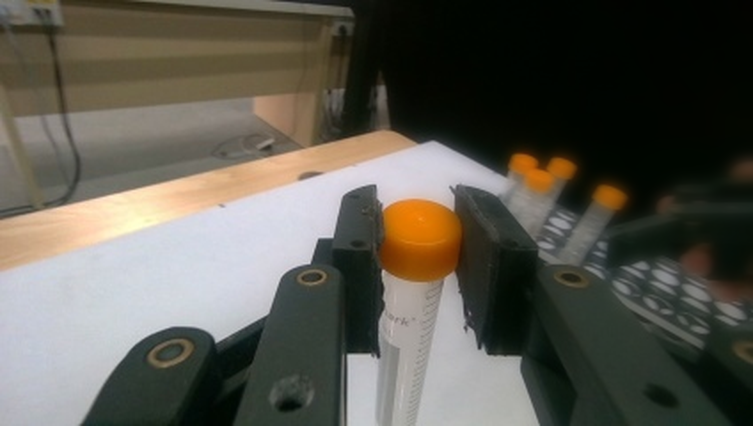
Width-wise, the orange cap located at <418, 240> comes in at 17 millimeters.
